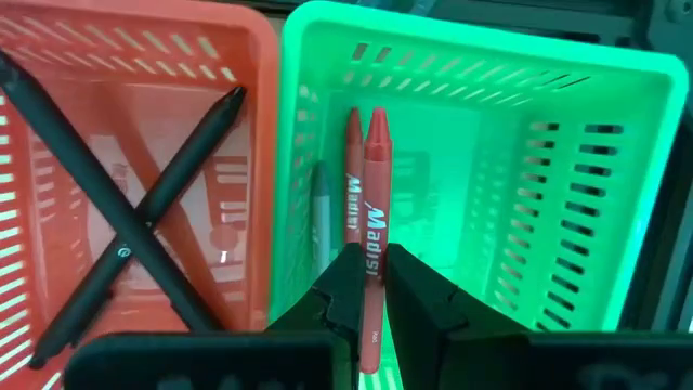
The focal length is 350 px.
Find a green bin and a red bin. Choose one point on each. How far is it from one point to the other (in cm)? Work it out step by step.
Green bin: at (639, 161), depth ≈ 10.6 cm
Red bin: at (257, 161), depth ≈ 9.2 cm
Difference across the image ≈ 11.4 cm
Depth difference = 10.6 - 9.2 = 1.4 cm
Total distance = sqrt(difference across the image^2 + depth difference^2) = sqrt(11.4^2 + 1.4^2) = 11.5 cm
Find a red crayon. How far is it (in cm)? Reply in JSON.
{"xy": [371, 218], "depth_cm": 9.8}
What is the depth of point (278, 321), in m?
0.062
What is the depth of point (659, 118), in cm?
10.1
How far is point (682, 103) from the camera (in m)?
0.100
